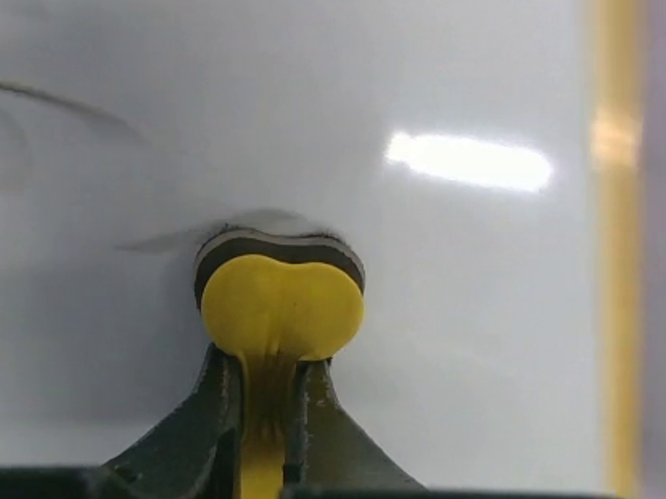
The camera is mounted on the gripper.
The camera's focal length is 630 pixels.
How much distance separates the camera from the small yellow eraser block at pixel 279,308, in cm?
12.8 cm

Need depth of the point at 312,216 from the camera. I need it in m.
0.142 m

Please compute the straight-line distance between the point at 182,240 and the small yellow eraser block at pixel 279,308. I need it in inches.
1.1 in

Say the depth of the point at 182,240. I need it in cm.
13.9 cm

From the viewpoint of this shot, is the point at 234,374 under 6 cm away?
no

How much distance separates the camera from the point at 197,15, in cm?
12.0 cm

